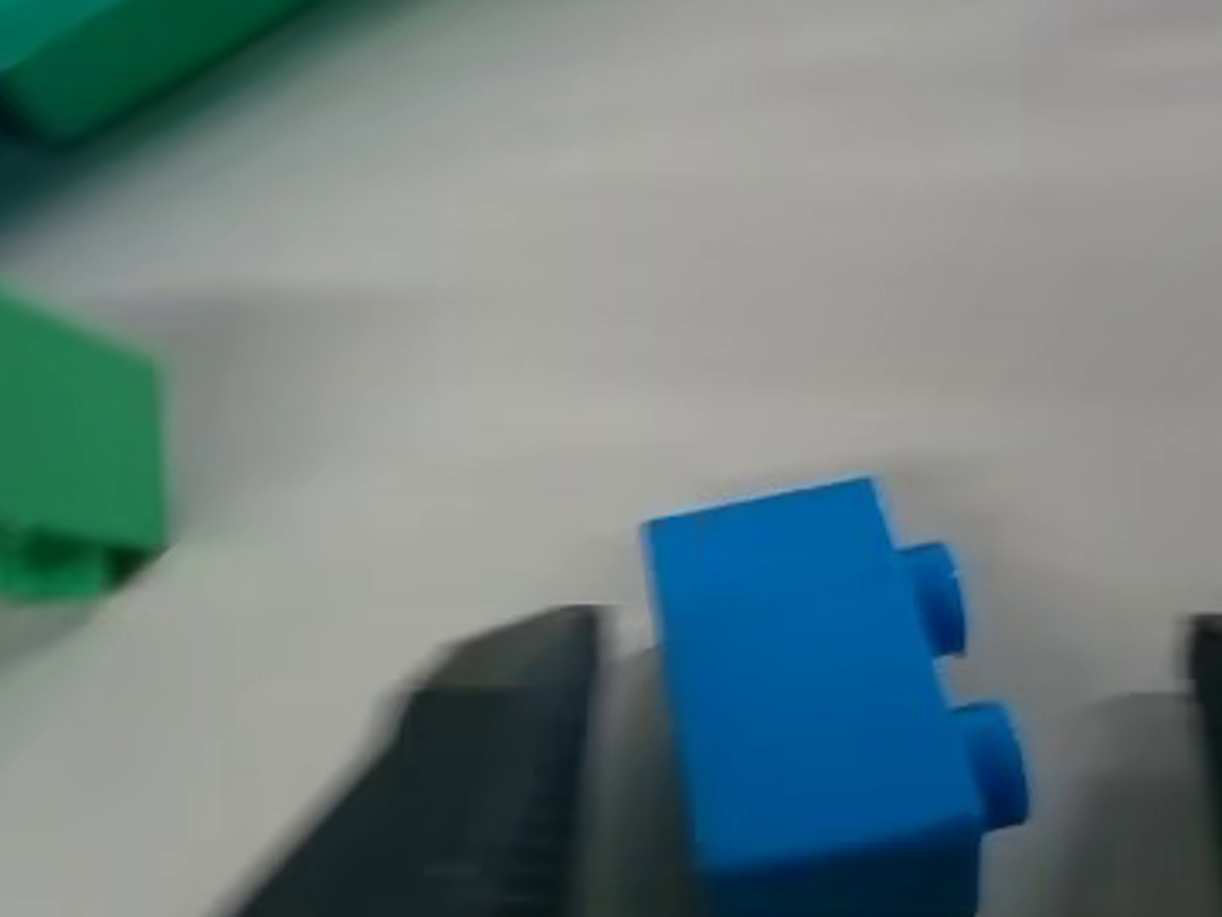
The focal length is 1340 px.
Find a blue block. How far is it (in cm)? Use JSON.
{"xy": [846, 799], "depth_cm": 9.3}
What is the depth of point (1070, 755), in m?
0.102
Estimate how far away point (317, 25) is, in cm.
20.8
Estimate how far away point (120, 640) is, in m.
0.128
